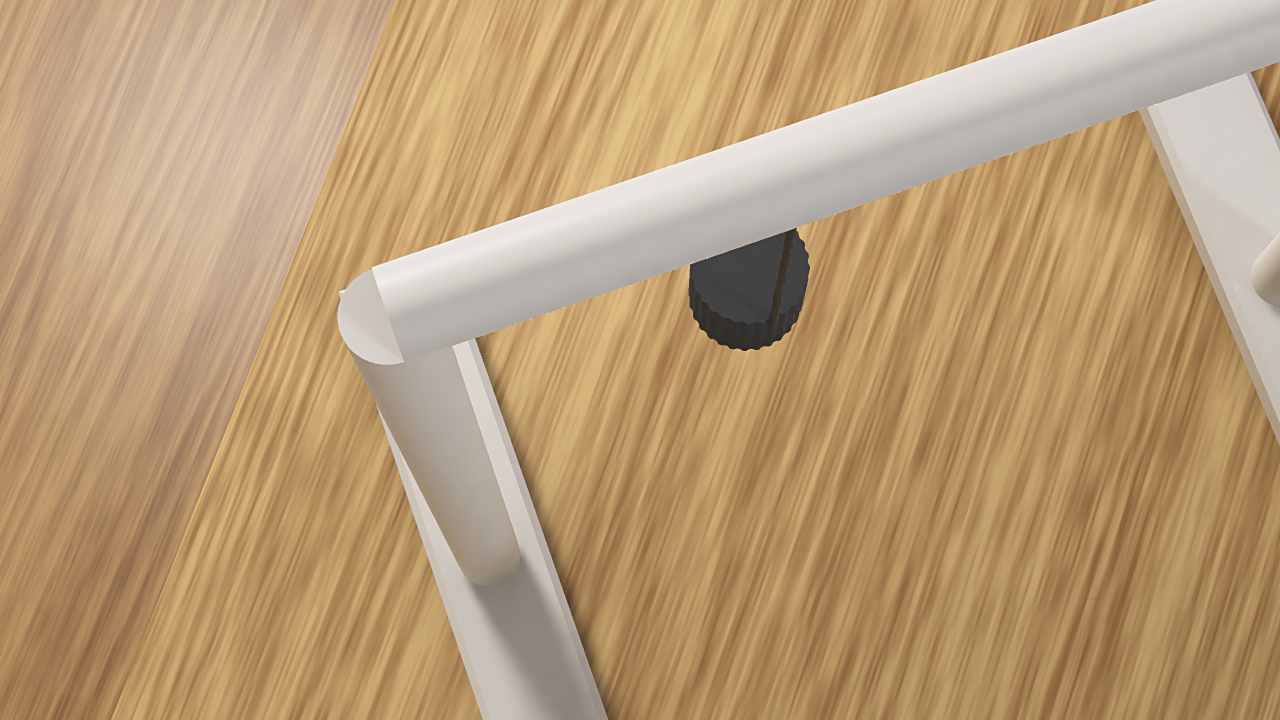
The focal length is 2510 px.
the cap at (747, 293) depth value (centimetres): 50
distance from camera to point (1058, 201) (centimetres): 68
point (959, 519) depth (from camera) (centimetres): 66
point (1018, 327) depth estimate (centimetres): 67
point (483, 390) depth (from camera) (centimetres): 65
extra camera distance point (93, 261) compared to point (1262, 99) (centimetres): 91
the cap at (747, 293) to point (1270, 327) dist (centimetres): 21
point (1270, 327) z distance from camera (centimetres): 66
